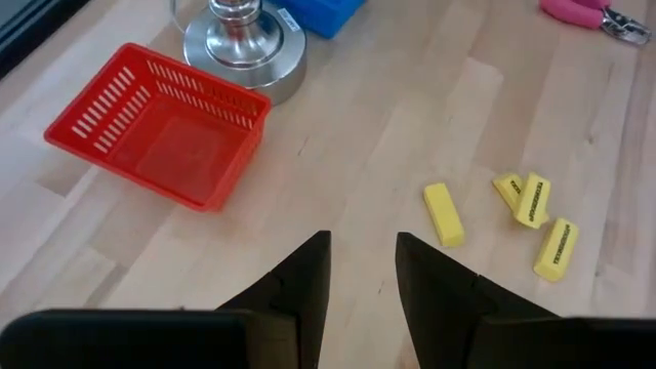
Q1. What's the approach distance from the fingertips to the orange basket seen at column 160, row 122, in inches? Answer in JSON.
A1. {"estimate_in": 9.5}

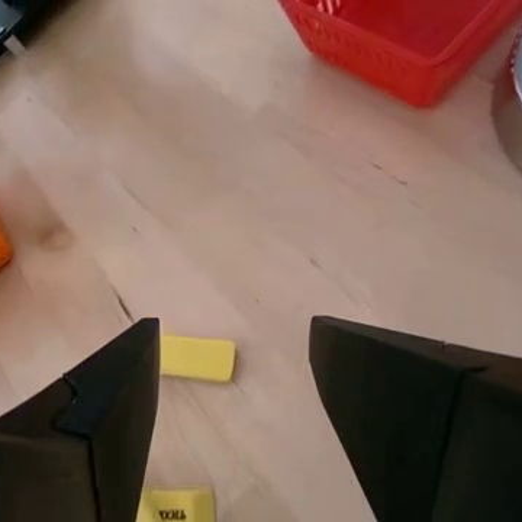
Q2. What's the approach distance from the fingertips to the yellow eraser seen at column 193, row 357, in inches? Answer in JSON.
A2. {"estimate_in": 5.0}

